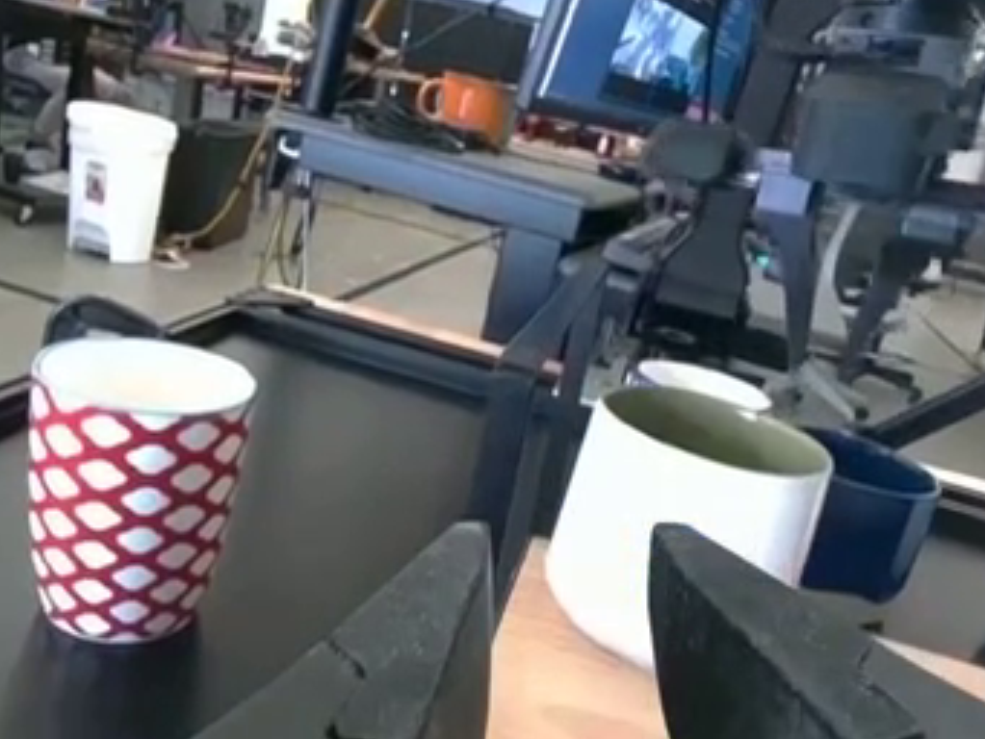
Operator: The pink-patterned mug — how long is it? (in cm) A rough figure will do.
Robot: 13
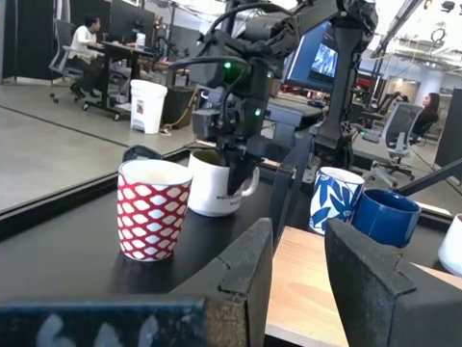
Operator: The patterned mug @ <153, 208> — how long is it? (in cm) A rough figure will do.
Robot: 13
